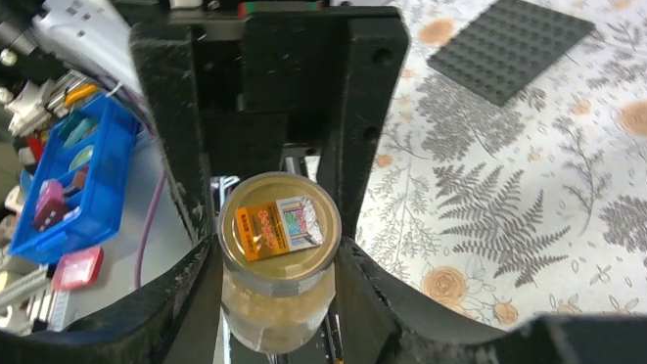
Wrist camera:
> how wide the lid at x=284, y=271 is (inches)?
1.5 inches
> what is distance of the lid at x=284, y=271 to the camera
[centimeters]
12.9 centimeters
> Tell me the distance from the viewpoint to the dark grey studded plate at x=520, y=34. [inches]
19.4 inches
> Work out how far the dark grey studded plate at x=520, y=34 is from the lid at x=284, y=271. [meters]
0.503 meters
